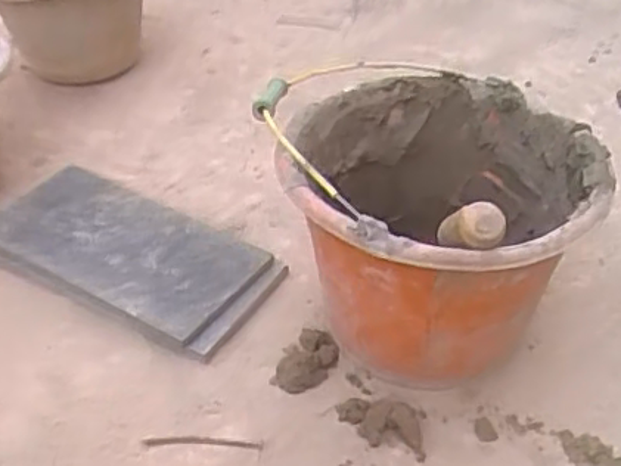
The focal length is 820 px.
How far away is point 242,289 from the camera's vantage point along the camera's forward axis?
0.830 m

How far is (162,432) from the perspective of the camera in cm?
72.0

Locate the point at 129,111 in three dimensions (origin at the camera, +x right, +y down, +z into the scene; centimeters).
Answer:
(-25.5, -17.1, 116.1)

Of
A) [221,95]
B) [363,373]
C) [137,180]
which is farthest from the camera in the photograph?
[221,95]

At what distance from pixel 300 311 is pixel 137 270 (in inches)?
6.83

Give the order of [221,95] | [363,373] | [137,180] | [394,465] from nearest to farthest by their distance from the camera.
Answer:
[394,465] < [363,373] < [137,180] < [221,95]

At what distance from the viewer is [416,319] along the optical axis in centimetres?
68.3

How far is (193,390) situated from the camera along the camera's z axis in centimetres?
75.8

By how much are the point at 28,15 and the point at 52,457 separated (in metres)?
0.717

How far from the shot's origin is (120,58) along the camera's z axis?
3.974ft

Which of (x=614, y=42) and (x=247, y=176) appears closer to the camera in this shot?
(x=247, y=176)

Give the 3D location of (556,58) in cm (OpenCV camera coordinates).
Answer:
(37.8, -26.8, 126.1)

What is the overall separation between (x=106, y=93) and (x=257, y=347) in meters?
0.572

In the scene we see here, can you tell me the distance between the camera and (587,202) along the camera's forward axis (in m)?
0.648

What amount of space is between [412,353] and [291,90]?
0.276m

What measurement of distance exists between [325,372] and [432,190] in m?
0.223

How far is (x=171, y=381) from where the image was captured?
764mm

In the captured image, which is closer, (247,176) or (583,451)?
(583,451)

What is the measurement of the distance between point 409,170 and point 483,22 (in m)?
0.586

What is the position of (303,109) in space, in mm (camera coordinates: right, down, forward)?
(-7, -114, 764)

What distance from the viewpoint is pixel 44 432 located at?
73.4 cm

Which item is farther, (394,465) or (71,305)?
(71,305)

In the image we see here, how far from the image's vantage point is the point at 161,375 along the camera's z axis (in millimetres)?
770
